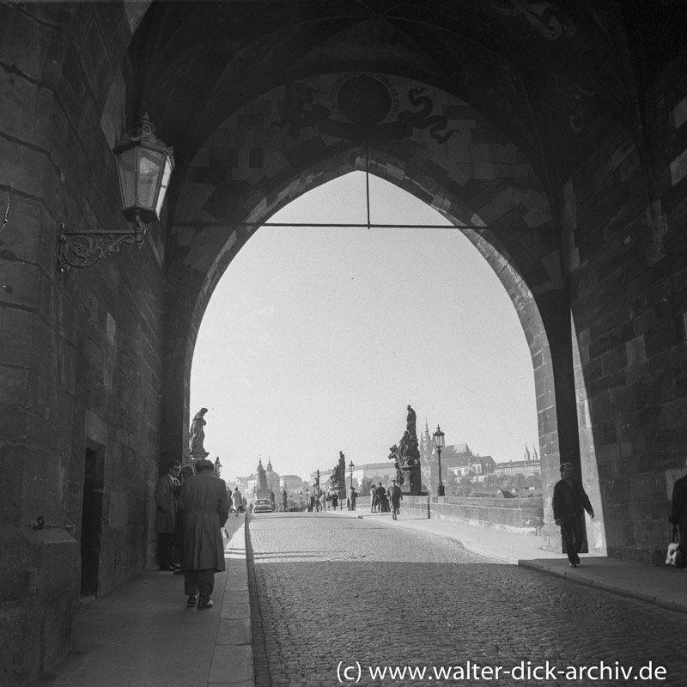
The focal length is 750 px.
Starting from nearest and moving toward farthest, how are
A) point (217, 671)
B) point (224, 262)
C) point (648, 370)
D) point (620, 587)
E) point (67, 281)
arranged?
point (217, 671), point (67, 281), point (620, 587), point (648, 370), point (224, 262)

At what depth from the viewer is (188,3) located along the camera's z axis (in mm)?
8961

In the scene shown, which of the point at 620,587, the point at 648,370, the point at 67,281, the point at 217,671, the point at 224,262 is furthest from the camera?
the point at 224,262

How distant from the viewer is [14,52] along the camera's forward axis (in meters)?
4.31

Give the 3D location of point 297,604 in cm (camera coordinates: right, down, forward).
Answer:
(-40, 230, 656)

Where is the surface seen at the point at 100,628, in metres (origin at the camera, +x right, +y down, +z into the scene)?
(-1.71, 2.00, 5.23)

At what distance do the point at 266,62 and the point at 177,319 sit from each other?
412cm

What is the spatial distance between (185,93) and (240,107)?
1626 mm

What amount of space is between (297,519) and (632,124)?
1845 centimetres

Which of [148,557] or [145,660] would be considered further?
[148,557]

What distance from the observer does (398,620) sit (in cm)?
566

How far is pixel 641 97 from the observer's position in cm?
920

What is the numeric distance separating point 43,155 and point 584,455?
8.98 metres

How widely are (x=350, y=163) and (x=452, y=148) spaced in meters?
1.72

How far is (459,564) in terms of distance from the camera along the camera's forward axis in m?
9.80

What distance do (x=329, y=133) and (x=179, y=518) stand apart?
7.49 meters

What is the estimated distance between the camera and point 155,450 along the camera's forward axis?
1018 cm

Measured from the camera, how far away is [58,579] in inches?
169

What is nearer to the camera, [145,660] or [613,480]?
[145,660]

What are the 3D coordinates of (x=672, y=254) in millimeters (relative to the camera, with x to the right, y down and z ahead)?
(3773, -1018, 8555)

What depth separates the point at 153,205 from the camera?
515 centimetres

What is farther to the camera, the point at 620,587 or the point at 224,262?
the point at 224,262

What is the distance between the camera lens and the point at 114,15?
5.53m
